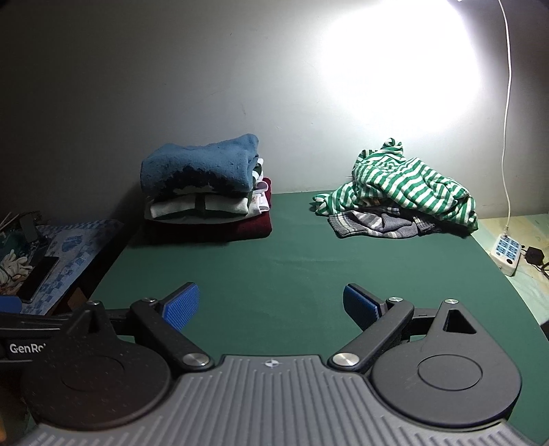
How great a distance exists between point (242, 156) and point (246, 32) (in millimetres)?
334

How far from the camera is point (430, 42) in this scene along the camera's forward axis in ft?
1.497

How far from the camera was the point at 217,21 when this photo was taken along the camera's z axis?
459 millimetres

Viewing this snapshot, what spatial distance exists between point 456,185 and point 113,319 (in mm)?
595

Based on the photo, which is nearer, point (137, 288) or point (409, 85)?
point (137, 288)

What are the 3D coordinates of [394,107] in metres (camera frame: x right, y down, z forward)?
(0.319, -0.301, 0.565)

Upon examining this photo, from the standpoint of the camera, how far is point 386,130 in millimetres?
598

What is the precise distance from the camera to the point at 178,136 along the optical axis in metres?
0.606

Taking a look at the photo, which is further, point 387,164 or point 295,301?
point 387,164

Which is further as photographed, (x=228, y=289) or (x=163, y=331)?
(x=228, y=289)

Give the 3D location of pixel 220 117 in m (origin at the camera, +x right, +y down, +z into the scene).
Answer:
(-0.128, -0.259, 0.587)

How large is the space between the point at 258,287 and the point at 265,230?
0.463 ft

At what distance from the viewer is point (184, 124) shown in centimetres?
59.2

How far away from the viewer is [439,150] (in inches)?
24.12

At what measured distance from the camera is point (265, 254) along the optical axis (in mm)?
467

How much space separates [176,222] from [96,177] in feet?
1.367

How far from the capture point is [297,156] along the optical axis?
0.640m

